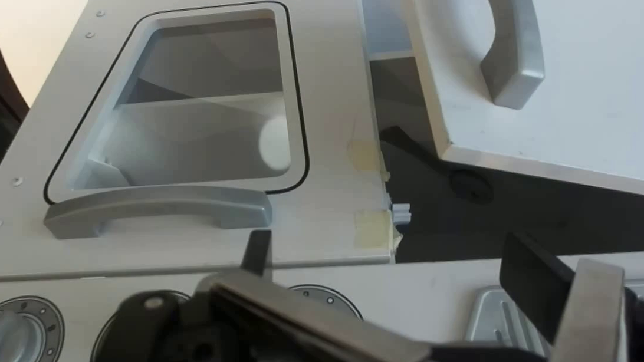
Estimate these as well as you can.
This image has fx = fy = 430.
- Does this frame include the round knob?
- yes
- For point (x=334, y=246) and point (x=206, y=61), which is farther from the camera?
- point (x=206, y=61)
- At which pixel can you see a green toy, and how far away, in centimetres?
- not in this picture
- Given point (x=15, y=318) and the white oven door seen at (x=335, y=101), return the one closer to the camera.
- point (x=15, y=318)
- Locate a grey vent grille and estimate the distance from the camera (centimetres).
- (x=491, y=319), 20.0 centimeters
